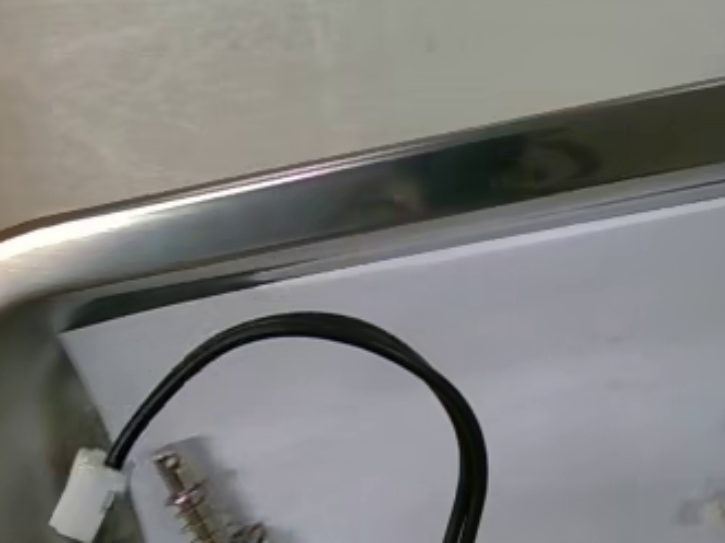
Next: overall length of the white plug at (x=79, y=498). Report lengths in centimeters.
roughly 1.6 cm
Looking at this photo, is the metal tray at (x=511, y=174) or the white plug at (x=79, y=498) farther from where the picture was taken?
the white plug
